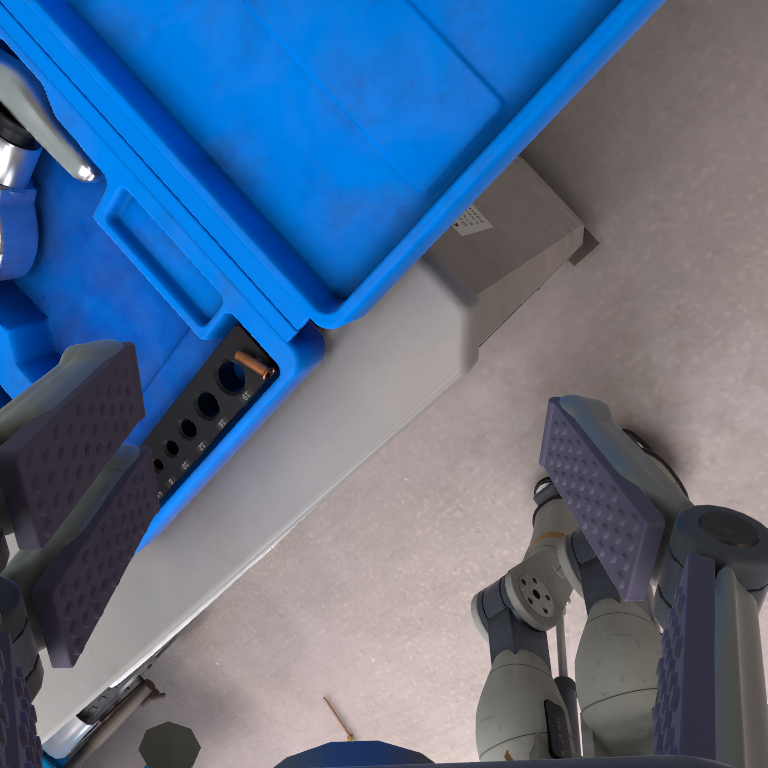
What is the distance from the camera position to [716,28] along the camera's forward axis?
0.880 metres

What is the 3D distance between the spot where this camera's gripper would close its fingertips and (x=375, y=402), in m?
0.216

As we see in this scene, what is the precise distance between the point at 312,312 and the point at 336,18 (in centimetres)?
13.8

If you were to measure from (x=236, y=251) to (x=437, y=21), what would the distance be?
0.144 metres

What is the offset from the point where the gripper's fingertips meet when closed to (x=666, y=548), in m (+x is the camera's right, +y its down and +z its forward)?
(0.057, 0.014, -0.028)

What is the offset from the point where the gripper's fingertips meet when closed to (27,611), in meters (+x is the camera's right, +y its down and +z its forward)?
(-0.054, 0.024, -0.029)

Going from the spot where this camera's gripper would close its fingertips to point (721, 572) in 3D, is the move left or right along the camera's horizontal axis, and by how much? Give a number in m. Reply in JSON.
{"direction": "right", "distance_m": 0.057}

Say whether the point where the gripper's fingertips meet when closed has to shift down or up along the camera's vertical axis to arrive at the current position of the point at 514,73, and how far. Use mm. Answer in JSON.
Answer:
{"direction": "up", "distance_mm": 152}

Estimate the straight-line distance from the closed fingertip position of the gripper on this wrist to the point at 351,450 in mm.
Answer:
234

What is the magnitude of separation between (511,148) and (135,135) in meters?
0.196

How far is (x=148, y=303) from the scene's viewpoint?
14.97 inches

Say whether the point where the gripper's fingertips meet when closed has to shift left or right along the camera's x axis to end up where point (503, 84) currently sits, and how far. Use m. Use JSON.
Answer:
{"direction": "right", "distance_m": 0.061}

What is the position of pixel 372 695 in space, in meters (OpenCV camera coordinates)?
(-0.031, 0.827, 1.568)

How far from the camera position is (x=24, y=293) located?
42.2 cm

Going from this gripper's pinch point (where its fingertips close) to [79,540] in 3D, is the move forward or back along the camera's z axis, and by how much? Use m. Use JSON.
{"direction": "back", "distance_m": 0.024}

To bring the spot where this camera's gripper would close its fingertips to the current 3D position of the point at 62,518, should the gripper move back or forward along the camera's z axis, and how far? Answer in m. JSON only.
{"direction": "back", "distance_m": 0.033}

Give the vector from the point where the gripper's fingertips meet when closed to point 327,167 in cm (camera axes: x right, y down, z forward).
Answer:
(-2.1, -12.5, 16.9)

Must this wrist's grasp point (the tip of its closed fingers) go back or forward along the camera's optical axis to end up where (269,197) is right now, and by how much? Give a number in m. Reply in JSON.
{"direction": "forward", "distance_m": 0.185}

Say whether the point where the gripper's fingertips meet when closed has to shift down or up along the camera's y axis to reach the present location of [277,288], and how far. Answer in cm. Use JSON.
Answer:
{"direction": "up", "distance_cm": 6.4}

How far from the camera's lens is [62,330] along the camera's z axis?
16.48 inches
